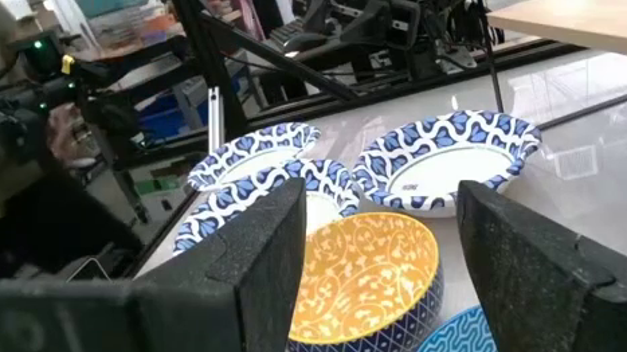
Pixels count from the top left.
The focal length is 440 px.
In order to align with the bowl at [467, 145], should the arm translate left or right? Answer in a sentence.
With respect to the fingers, the bowl at [467, 145] is located on the right.
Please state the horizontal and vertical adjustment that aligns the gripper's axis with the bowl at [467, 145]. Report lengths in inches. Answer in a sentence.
To center the bowl at [467, 145] on the tool axis, the gripper moves 5.4 inches to the right and 5.7 inches down.
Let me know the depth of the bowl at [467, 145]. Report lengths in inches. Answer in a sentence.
The distance between the camera and the bowl at [467, 145] comes out to 19.7 inches.
